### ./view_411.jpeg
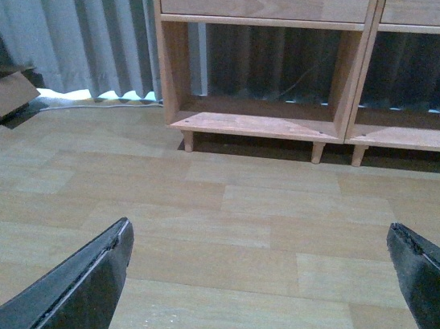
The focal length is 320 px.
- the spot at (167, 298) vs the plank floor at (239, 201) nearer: the spot at (167, 298)
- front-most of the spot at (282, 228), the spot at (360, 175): the spot at (282, 228)
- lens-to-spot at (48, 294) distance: 7 centimetres
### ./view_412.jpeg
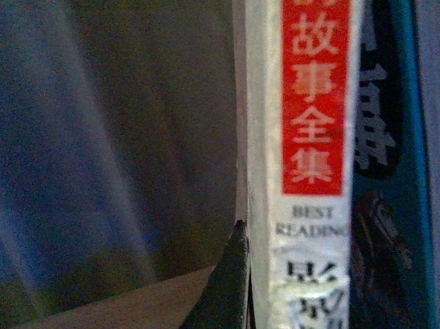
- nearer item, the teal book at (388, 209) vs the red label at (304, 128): the red label
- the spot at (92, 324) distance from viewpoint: 29 centimetres
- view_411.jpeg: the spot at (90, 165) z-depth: 110 centimetres
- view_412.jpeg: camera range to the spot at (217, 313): 7 centimetres
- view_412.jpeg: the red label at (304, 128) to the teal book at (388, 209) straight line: 8 centimetres
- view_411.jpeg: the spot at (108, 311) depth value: 9 centimetres
